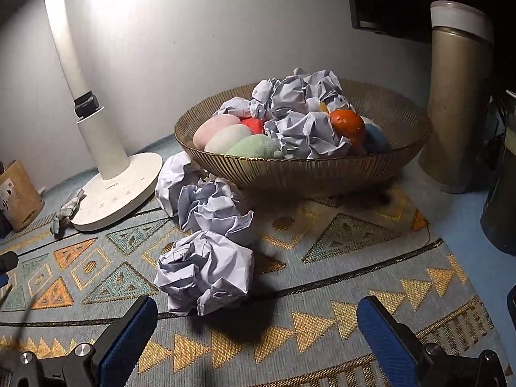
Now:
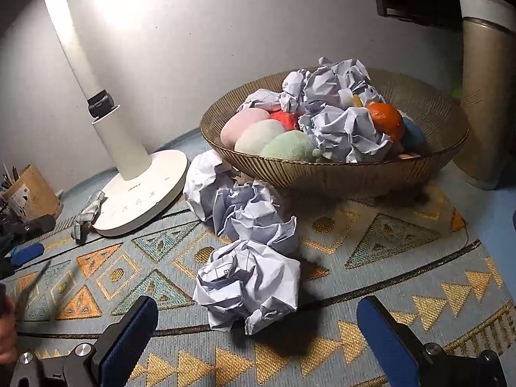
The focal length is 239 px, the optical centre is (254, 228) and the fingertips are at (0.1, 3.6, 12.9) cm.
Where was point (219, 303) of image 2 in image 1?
[174, 283]
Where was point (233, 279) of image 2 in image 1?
[188, 262]
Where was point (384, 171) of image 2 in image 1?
[337, 168]
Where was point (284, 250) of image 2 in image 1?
[241, 242]
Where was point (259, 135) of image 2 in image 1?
[227, 138]
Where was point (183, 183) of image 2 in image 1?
[156, 182]
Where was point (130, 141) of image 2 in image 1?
[111, 142]
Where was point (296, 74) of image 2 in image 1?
[266, 83]
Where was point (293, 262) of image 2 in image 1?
[245, 250]
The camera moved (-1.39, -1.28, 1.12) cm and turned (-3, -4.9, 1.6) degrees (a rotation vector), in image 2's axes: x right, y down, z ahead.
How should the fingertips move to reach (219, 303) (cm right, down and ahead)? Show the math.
In image 1: (174, 283)
Lens distortion: small
With the camera's turn undone = (174, 283) rotated by (3, 4.9, -1.6) degrees = (198, 271)
Shift in y = 271 - 303 = -32 px
Pixels from centre = 271 - 228 = 43 px
Depth = (focal length * move down - pixels from centre * move ahead) / shift = (239 * (-1.28) - 43 * 1.12) / (-32) = (-305.92 - 48.16) / (-32) = -354.08 / (-32) = 11.1 cm
Right of the camera = (x - centre x) * depth / focal length = (219 - 254) * 11.1 / 239 = -1.6 cm
Down from the camera = (y - centre y) * depth / focal length = (303 - 228) * 11.1 / 239 = 3.5 cm
From the fingertips = (right, down, depth) - fingertips = (-1.6, 3.5, 11.1) - (0.1, 3.6, 12.9) = (-1.7, -0.1, -1.8) cm
Between the fingers? yes
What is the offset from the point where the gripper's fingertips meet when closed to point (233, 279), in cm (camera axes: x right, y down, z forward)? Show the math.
In image 1: (188, 262)
Lens distortion: small
With the camera's turn undone = (188, 262) rotated by (3, 4.9, -1.6) degrees = (211, 250)
Shift in y = 250 - 279 = -29 px
Pixels from centre = 250 - 228 = 22 px
Depth = (focal length * move down - pixels from centre * move ahead) / shift = (239 * (-1.28) - 22 * 1.12) / (-29) = (-305.92 - 24.64) / (-29) = -330.56 / (-29) = 11.4 cm
Right of the camera = (x - centre x) * depth / focal length = (233 - 254) * 11.4 / 239 = -1.0 cm
Down from the camera = (y - centre y) * depth / focal length = (279 - 228) * 11.4 / 239 = 2.4 cm
From the fingertips = (right, down, depth) - fingertips = (-1.0, 2.4, 11.4) - (0.1, 3.6, 12.9) = (-1.1, -1.2, -1.5) cm
Between the fingers? maybe
